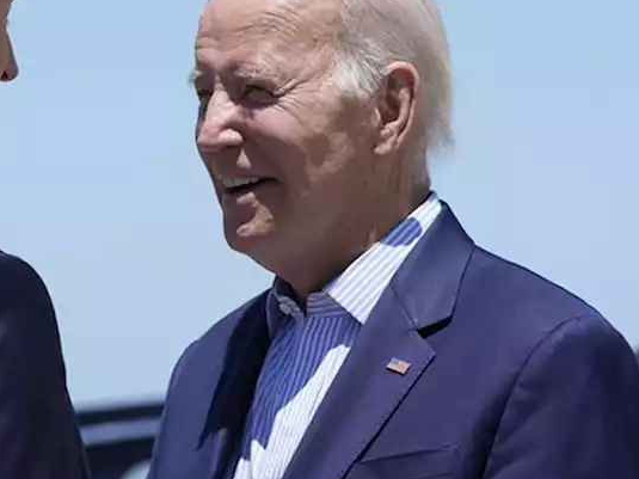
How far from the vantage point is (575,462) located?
2599mm

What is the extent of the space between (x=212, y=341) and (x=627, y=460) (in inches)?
29.7

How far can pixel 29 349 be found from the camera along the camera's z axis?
2130 mm

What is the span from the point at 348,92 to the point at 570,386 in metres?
0.48

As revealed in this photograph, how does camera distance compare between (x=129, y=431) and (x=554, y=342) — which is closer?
(x=554, y=342)

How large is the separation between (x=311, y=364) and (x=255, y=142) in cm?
30

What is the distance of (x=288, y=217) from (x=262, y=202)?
4cm

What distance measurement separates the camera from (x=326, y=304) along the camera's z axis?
290cm

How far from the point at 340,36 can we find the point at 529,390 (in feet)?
1.73

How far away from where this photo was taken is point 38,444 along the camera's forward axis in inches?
83.6

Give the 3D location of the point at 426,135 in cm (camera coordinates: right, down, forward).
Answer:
(14, -14, 292)

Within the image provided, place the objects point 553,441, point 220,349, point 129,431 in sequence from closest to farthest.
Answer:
point 553,441 < point 220,349 < point 129,431

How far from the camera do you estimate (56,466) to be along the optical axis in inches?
84.2

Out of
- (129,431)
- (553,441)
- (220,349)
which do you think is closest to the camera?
(553,441)

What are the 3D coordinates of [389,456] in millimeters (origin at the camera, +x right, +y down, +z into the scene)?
(85, 263, 2681)

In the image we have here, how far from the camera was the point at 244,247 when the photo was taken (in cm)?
285

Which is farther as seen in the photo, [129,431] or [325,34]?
[129,431]

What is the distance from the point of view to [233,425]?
296cm

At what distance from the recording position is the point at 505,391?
2.65 meters

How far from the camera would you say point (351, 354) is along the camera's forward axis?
279 cm

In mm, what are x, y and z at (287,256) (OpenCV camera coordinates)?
(-42, 22, 2868)

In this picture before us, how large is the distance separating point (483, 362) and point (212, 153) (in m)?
0.46
